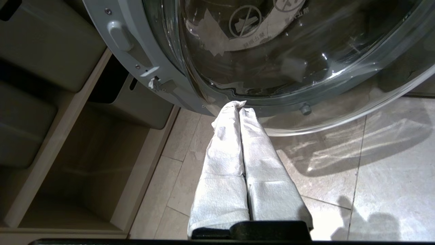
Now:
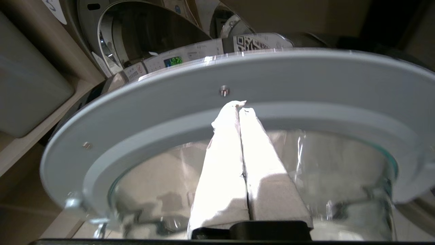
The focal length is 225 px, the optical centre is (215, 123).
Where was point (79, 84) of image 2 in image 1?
hidden
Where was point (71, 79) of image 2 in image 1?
hidden
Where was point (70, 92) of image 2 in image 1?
hidden
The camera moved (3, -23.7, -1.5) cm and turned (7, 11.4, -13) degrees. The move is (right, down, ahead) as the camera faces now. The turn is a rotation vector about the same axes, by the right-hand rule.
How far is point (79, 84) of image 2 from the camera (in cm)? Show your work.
Same point in image 1: hidden, so can't triangulate
Depth: about 90.3 cm
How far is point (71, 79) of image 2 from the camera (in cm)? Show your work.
Same point in image 1: hidden, so can't triangulate
Depth: about 92.1 cm
